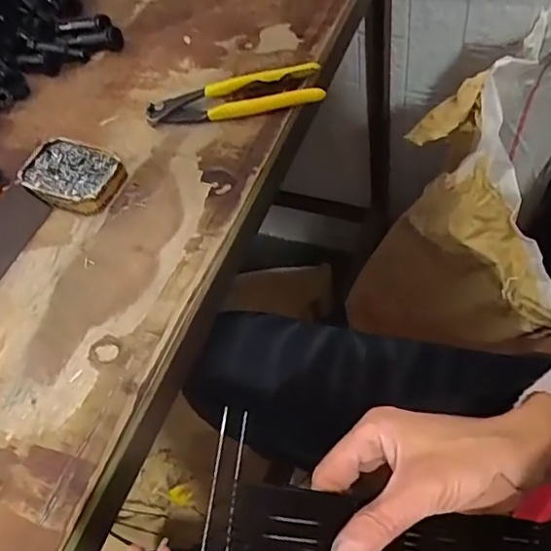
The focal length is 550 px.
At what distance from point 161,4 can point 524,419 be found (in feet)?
1.786

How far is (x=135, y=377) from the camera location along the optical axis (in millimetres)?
383

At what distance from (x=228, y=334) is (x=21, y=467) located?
0.182 meters

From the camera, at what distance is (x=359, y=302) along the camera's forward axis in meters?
0.888

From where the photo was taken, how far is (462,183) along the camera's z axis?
0.557 m

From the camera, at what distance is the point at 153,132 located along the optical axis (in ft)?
1.669

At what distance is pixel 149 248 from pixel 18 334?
4.62 inches

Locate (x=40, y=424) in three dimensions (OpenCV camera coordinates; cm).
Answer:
(-16.0, 10.2, 37.6)

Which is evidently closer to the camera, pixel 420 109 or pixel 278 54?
pixel 278 54

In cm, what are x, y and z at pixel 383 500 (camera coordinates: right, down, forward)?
(5.6, 11.7, 28.6)

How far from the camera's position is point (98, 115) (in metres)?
0.535

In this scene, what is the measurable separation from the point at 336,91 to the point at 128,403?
0.675 metres

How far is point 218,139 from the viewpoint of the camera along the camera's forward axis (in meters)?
0.488

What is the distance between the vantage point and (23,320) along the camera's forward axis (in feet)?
1.385

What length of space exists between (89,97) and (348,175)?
60.1 cm

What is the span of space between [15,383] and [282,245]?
0.925 m

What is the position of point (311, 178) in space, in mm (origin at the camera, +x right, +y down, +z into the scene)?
(69, -188, 1072)

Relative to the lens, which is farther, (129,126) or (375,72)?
(375,72)

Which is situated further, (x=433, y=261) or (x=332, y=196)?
(x=332, y=196)

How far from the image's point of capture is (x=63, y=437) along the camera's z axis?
36.7 centimetres

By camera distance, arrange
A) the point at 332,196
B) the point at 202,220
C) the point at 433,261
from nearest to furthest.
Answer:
the point at 202,220 < the point at 433,261 < the point at 332,196

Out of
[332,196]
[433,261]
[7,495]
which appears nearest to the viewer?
[7,495]

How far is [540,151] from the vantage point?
32.51 inches
